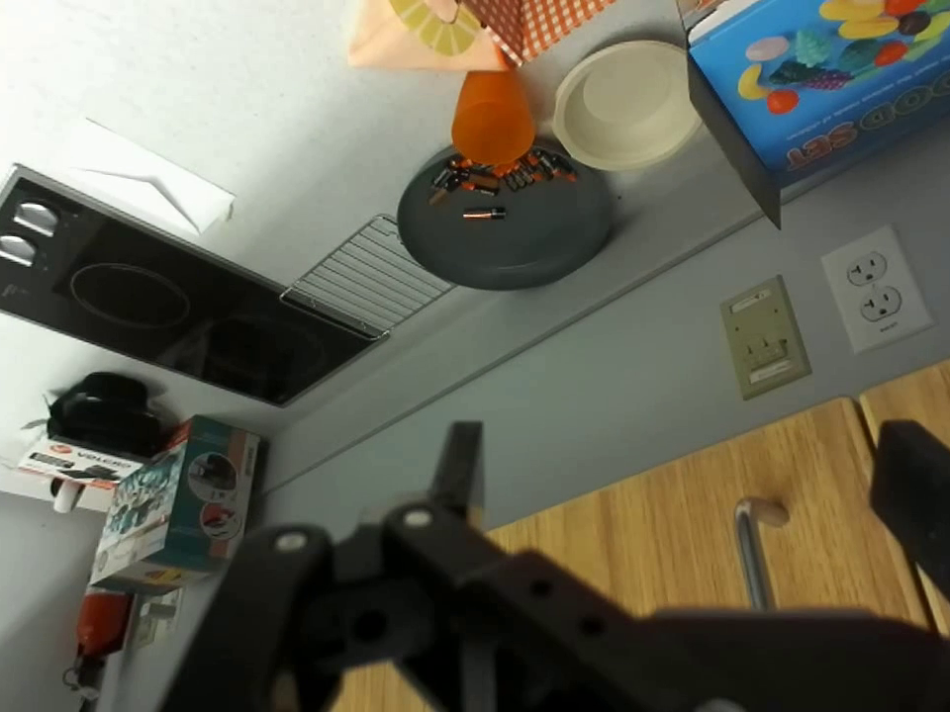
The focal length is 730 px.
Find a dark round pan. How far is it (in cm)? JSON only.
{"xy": [514, 253], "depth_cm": 91.9}
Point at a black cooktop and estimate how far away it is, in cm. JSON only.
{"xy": [65, 265], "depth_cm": 93.2}
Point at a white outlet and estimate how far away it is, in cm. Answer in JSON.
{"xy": [883, 310], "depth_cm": 64.9}
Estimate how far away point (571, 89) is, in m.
0.714
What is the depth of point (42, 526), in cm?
151.8
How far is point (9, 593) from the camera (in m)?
1.439
